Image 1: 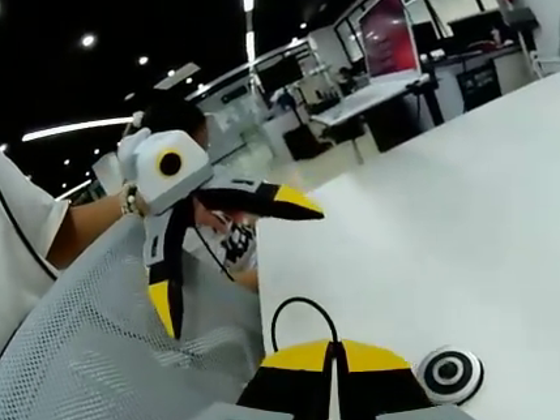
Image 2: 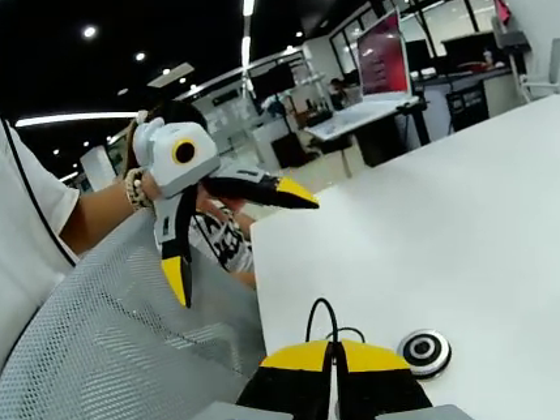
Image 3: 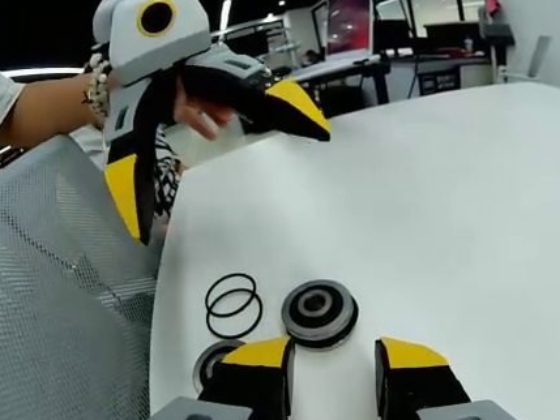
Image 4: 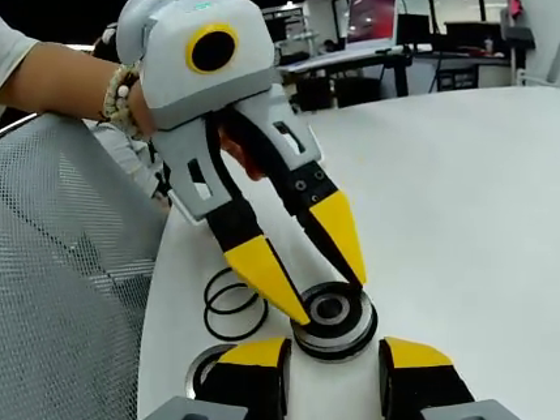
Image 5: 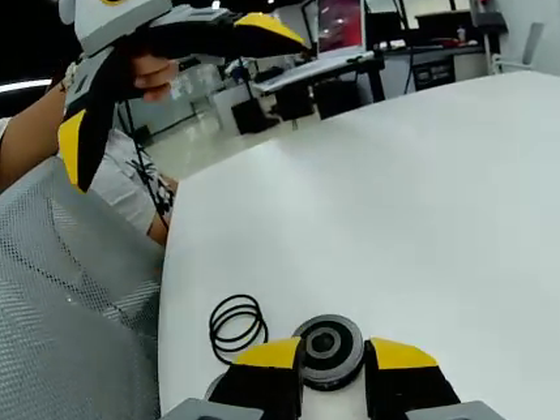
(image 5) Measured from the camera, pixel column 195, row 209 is 38.0 centimetres away.
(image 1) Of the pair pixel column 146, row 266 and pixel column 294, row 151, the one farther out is pixel column 294, row 151.
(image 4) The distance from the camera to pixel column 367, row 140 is 33.8 centimetres.
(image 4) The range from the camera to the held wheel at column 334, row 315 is 12.5 centimetres.
